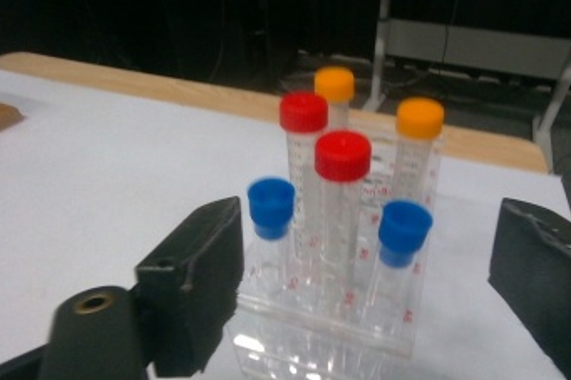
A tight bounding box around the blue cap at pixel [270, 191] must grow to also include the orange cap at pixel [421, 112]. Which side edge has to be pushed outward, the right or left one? right
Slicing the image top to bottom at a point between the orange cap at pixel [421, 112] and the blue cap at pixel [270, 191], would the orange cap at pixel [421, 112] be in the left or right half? right
